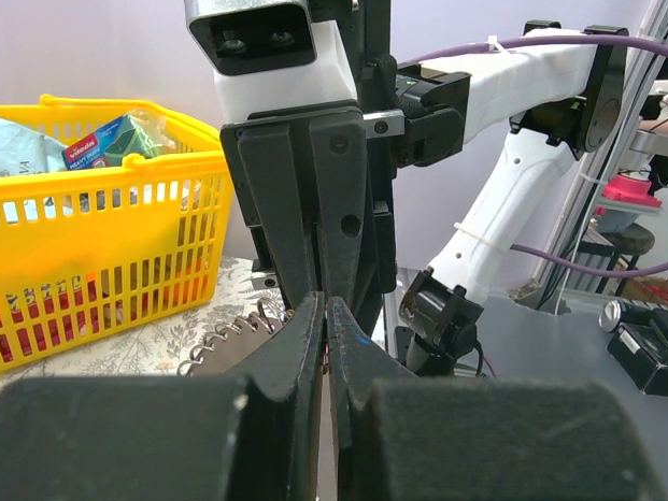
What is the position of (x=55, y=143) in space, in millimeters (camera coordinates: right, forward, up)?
(-415, 617, 159)

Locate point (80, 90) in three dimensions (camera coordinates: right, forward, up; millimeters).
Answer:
(-429, 702, 270)

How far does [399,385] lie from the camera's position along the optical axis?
0.109ft

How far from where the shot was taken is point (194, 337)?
56.2 cm

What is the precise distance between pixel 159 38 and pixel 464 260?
1.899 ft

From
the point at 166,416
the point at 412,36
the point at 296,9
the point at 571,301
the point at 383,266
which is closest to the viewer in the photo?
the point at 166,416

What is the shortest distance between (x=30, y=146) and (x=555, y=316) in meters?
0.878

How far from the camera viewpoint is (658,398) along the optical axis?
59.1 centimetres

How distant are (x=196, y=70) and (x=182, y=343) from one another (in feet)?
1.428

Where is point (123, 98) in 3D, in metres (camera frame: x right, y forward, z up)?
(-0.356, 0.704, 0.257)

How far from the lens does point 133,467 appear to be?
0.029 metres

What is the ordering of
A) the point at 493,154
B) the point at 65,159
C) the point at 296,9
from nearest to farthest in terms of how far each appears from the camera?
the point at 296,9
the point at 65,159
the point at 493,154

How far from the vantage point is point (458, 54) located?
1.194 ft

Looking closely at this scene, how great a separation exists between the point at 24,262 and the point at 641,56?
0.802 m

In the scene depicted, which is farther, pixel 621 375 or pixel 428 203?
pixel 428 203

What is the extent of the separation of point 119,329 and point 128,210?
0.565 feet

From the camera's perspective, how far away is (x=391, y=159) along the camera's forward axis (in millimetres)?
206

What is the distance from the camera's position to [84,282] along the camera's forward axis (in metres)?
0.466

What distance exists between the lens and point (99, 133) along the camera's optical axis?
0.594m

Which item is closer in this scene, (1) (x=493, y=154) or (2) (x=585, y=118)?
(2) (x=585, y=118)

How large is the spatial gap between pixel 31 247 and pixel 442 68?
0.413 m

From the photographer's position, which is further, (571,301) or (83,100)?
(571,301)

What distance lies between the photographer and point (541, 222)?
737 mm
